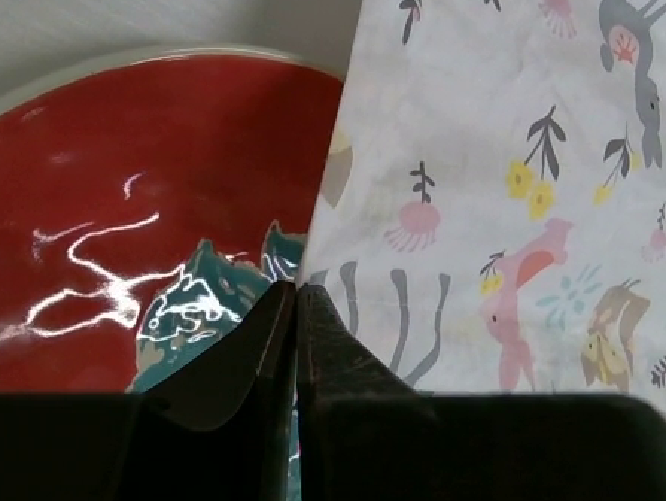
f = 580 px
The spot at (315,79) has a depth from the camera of 6.4 inches.
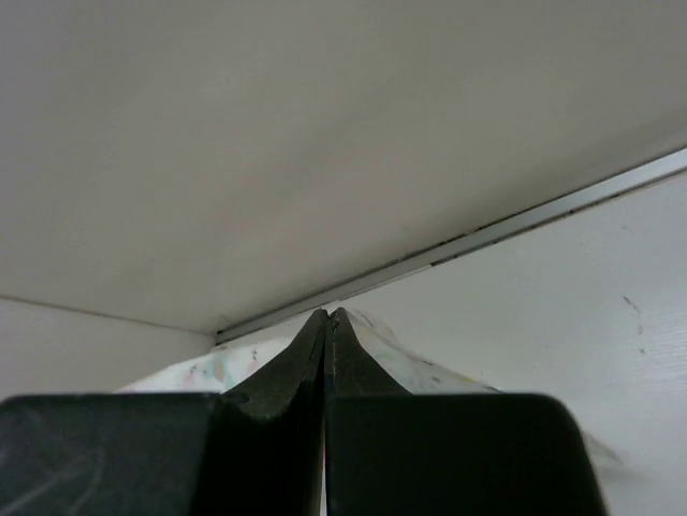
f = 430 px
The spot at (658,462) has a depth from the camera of 15.3 inches.
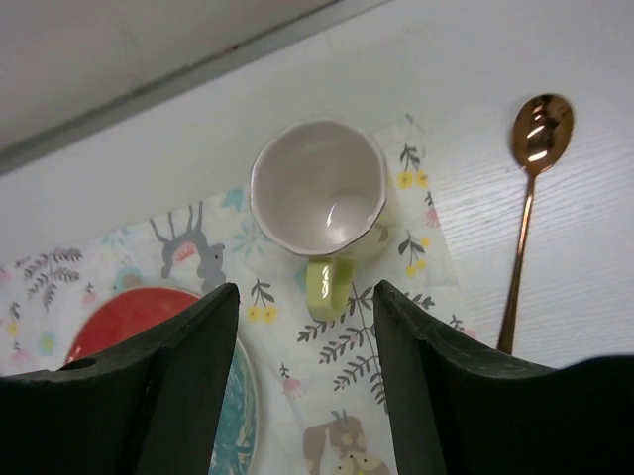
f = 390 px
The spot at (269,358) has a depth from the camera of 12.9 inches.
